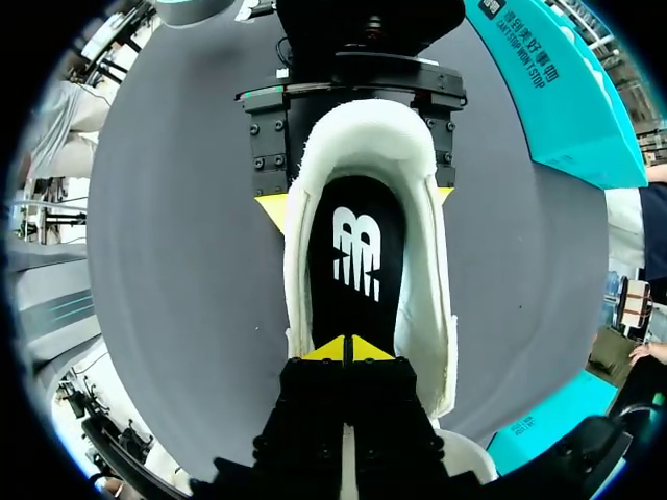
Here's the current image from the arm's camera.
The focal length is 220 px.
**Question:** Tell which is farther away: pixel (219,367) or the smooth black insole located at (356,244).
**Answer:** The more distant is pixel (219,367).

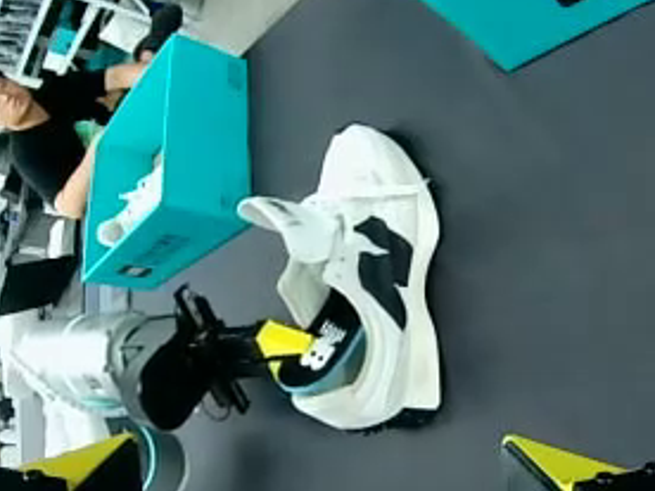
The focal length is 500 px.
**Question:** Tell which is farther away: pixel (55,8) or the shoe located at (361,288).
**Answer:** The more distant is pixel (55,8).

